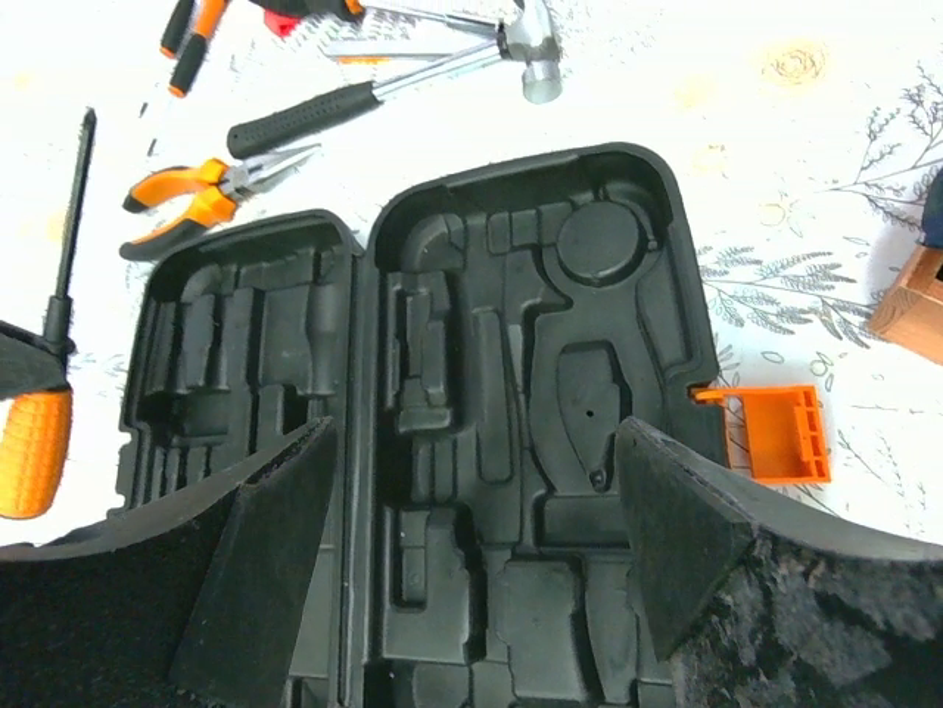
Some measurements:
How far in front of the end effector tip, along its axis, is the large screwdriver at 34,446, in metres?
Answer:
0.053 m along the approach axis.
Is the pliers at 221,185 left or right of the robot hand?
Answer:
Pretty sure it's left.
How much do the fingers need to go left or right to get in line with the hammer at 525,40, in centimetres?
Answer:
From here, 2.4 cm right.
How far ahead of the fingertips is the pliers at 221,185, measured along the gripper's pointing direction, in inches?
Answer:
9.0 in along the approach axis.
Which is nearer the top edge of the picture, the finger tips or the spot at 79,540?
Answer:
The finger tips are nearer the top of the picture than the spot at 79,540.
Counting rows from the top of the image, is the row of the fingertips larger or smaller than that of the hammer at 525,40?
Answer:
The row number is larger for the fingertips.
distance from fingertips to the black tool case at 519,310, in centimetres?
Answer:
Distance is 11.3 cm.
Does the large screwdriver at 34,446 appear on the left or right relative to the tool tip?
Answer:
That's left.
